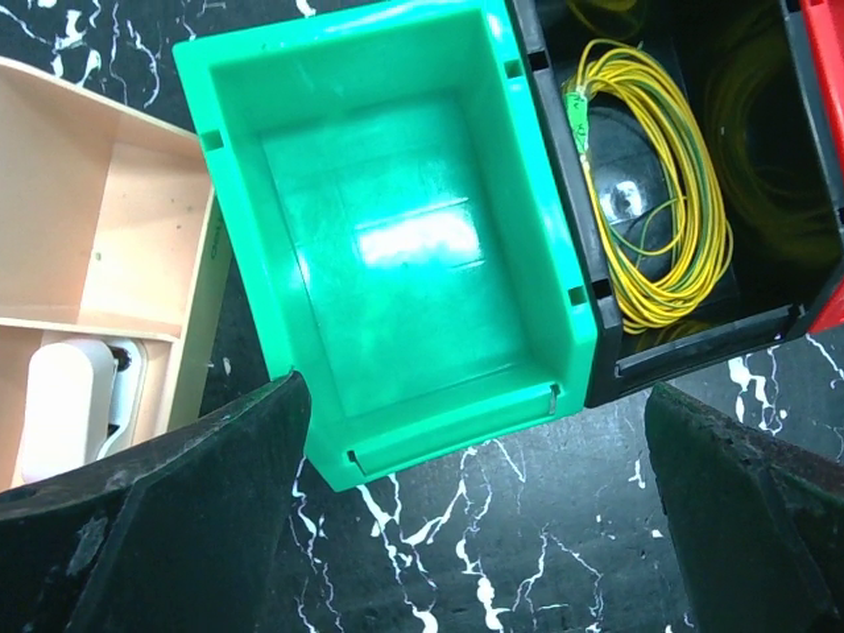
The side-to-side move that centers the gripper on the black bin located at [731, 45] is 11.8 cm to the right.
The side-to-side move that centers the gripper on the green bin located at [365, 119] is 5.4 cm to the left.
